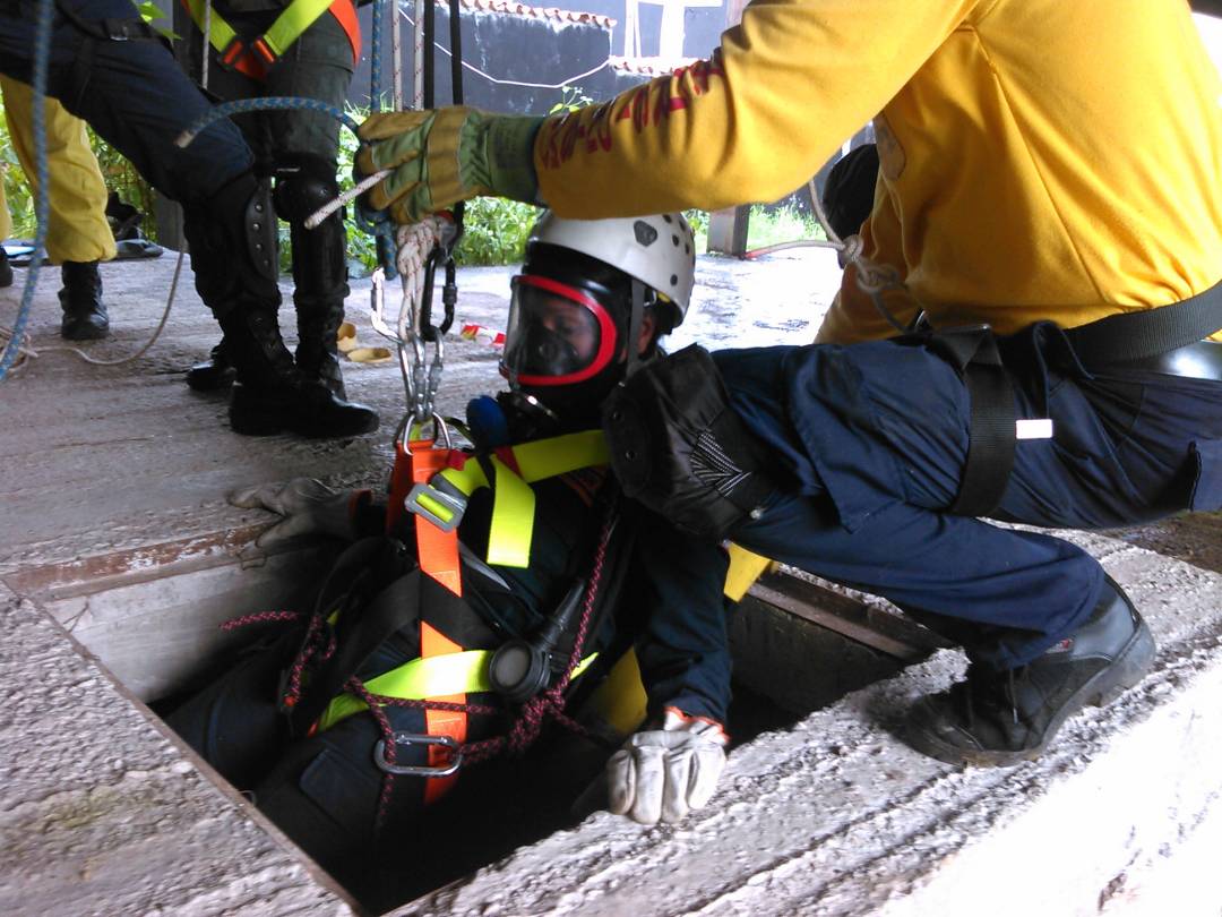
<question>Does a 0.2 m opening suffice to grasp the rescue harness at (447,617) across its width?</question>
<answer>no</answer>
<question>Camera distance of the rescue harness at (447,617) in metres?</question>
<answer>Close to 2.48 m.</answer>
